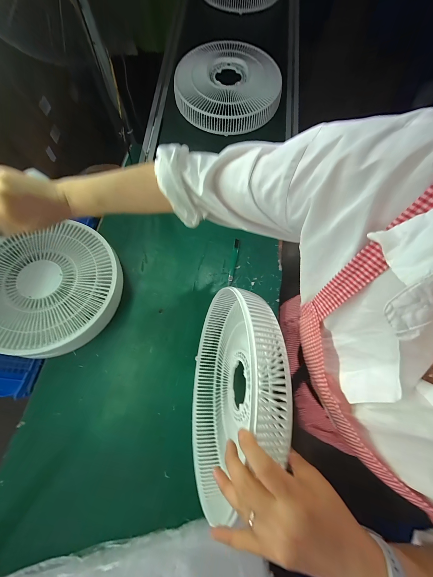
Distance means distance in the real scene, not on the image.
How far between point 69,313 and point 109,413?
262mm

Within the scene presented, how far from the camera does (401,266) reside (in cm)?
15.4

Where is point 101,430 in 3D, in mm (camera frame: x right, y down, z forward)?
(-275, 338, 538)

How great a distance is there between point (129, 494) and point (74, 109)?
182.5 cm

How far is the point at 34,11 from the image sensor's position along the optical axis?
0.656 meters

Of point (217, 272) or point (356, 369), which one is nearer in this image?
point (356, 369)

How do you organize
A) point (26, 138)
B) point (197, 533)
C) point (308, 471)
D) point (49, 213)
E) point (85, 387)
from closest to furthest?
1. point (308, 471)
2. point (49, 213)
3. point (197, 533)
4. point (85, 387)
5. point (26, 138)

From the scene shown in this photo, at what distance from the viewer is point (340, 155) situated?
7.14 inches

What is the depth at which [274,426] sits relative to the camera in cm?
32.5

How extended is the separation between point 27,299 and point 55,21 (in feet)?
2.855

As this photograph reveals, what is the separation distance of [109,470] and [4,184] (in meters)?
0.588

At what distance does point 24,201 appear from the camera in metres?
0.284

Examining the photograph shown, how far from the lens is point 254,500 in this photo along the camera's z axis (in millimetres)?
213

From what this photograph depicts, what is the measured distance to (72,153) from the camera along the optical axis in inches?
53.38

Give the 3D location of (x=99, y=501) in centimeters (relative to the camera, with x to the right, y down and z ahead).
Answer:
(-25.2, 45.7, 48.8)

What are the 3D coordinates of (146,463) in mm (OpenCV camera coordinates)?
(-161, 398, 514)

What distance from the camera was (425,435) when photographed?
16.7 cm

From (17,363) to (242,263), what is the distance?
0.654 metres

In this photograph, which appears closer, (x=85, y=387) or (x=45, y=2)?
(x=85, y=387)

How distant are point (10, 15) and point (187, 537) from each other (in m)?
1.500

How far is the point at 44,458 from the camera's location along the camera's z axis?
1.648 feet

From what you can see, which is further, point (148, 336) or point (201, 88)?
point (201, 88)

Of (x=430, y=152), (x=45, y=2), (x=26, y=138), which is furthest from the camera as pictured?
(x=26, y=138)
